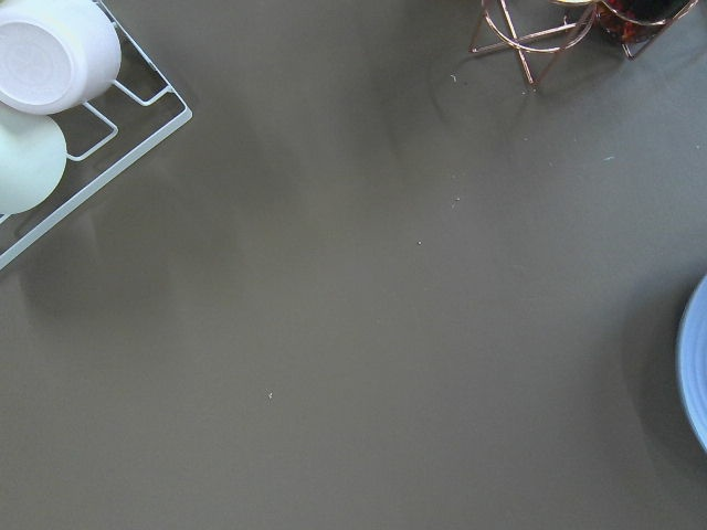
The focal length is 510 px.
- Can you measure point (x=221, y=469) to point (x=138, y=433) in mm?
= 72
- Can you measure point (x=86, y=477) to point (x=22, y=282) in mm?
= 167
- Can you measure point (x=674, y=443) to point (x=241, y=432) in mm?
= 338
- How far away from the viewer does point (x=241, y=432) sit in mm?
= 404
